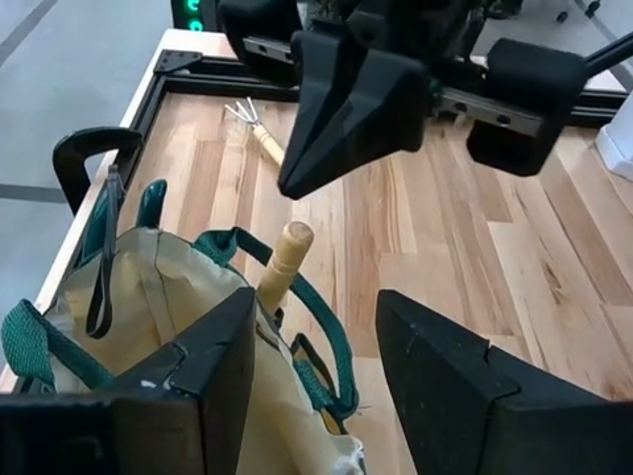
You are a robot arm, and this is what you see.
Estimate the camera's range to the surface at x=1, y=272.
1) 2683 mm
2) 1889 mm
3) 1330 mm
3) 1330 mm
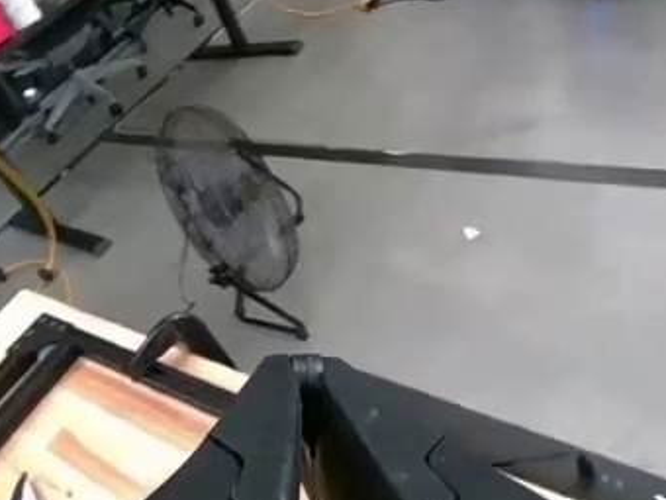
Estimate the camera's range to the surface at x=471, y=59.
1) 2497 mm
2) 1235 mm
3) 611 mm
1) 2497 mm
